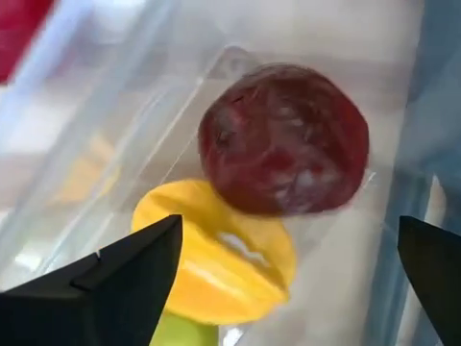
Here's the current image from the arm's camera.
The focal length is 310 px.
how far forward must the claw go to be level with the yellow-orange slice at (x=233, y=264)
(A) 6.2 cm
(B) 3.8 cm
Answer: (B) 3.8 cm
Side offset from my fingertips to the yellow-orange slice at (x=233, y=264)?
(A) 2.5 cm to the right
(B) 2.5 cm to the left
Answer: (B) 2.5 cm to the left
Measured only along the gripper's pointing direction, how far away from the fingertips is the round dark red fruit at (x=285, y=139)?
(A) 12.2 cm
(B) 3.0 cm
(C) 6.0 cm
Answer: (B) 3.0 cm
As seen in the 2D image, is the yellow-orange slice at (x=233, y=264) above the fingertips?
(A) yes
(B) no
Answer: (B) no
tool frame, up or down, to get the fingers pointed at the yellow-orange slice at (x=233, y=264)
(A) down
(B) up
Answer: (A) down
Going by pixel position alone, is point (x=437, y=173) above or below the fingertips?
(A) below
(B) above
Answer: (B) above
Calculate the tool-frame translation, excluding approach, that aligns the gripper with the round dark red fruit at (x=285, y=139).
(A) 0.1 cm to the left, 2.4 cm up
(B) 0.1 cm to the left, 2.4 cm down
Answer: (A) 0.1 cm to the left, 2.4 cm up
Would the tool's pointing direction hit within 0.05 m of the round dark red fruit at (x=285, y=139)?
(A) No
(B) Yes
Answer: (B) Yes
